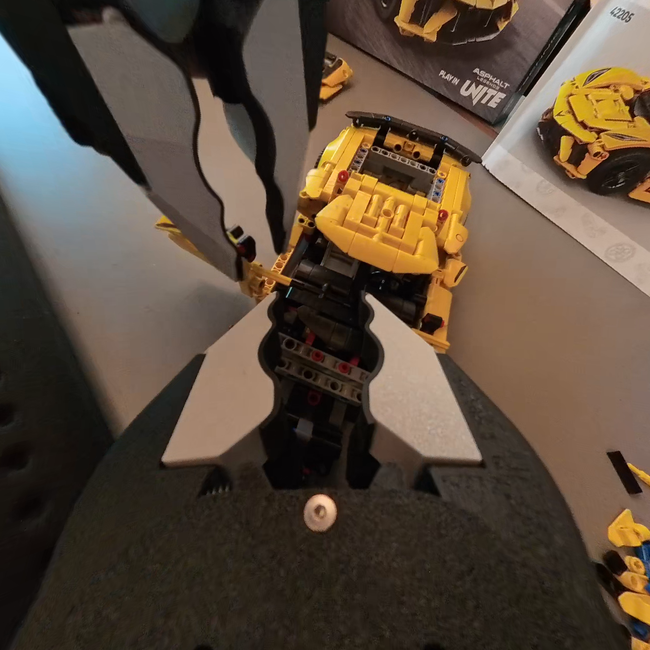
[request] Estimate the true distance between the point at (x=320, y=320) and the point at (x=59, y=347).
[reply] ~14.3 cm
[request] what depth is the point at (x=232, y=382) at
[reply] ~8.2 cm
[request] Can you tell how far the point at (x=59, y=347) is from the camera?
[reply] ~14.8 cm
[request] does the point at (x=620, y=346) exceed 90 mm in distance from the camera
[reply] yes
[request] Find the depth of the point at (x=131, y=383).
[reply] ~15.5 cm
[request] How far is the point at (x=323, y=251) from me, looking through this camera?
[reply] ~18.8 cm
